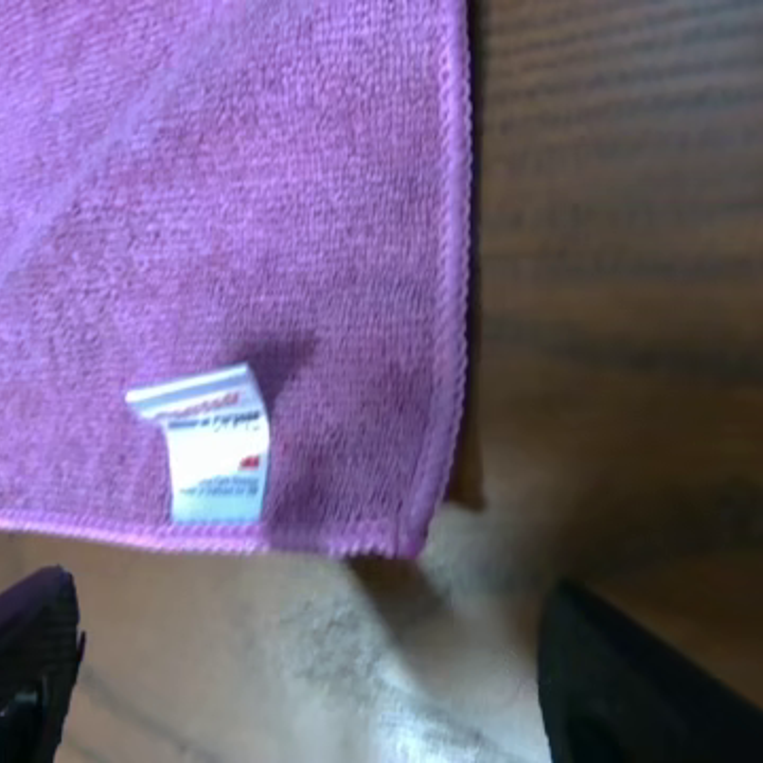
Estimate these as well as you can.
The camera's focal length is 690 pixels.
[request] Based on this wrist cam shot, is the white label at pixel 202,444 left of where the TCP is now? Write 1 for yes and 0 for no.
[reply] 1
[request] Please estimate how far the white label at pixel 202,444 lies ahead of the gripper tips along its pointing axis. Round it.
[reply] Still 4cm.
